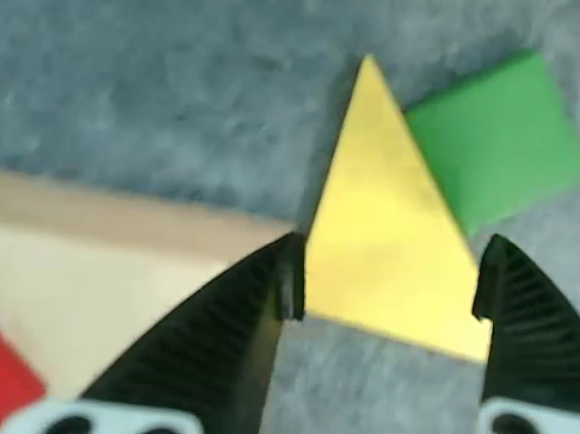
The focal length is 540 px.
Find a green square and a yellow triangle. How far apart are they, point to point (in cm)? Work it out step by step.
Green square: at (497, 138), depth: about 13.2 cm
Yellow triangle: at (390, 261), depth: about 14.1 cm
Difference across the image: about 4.1 cm
Depth difference = 14.1 - 13.2 = 0.9 cm
Total distance = sqrt(difference across the image^2 + depth difference^2) = sqrt(4.1^2 + 0.9^2) = 4.2 cm
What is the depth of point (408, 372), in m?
0.157
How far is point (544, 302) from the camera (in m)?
0.098
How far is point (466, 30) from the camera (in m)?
0.135
